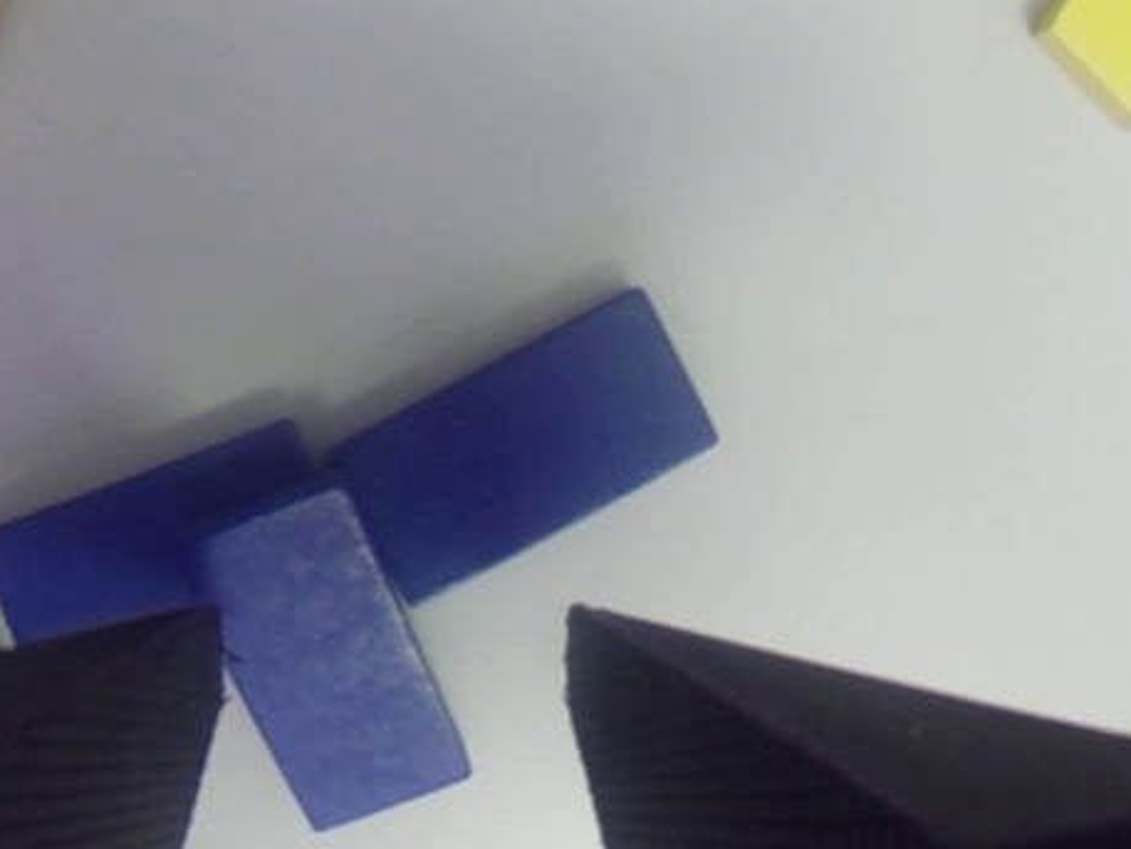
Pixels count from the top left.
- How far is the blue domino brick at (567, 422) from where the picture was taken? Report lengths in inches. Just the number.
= 5.2
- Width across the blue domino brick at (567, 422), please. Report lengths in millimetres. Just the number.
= 21
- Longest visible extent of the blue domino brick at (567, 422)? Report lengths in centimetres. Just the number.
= 4.1
